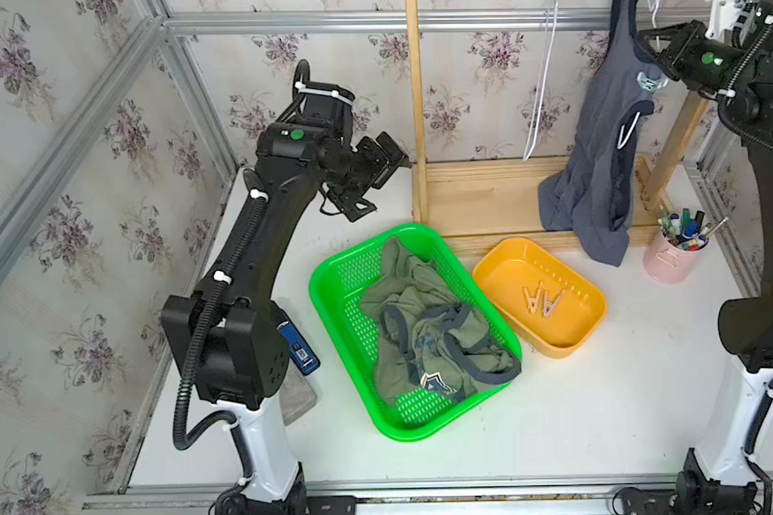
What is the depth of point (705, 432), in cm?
66.9
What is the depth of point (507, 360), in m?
0.80
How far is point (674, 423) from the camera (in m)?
0.85
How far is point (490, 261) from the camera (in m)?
0.99
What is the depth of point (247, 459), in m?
0.58
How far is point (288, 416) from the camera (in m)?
0.82
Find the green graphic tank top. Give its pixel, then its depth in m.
(427, 340), 0.835 m
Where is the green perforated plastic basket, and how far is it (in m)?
(338, 288), 0.981 m
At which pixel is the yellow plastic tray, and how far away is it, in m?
(542, 301), 0.979 m
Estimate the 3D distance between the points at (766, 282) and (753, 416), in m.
0.18
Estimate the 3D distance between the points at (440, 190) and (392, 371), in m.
0.47
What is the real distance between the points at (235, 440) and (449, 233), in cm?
63.1
